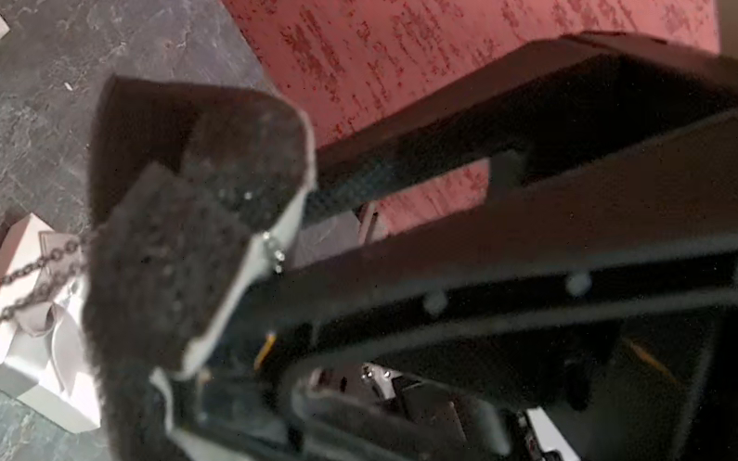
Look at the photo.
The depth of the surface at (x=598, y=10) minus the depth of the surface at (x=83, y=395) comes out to 0.320 m.
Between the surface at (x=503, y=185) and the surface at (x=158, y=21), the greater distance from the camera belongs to the surface at (x=158, y=21).
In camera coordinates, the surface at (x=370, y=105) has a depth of 0.685 m.
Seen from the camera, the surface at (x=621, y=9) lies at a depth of 0.608 m.
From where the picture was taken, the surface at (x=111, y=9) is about 0.440 m away.
